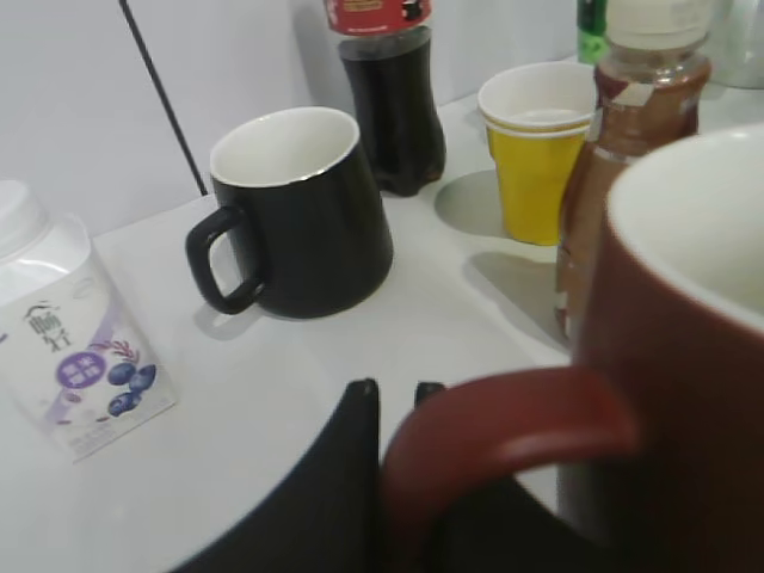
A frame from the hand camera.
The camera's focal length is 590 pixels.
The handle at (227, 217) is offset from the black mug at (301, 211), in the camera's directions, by 36 millimeters to the left, 3 millimeters down and 0 millimeters forward.
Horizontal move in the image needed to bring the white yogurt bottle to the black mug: right.
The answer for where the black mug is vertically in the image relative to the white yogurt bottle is up.
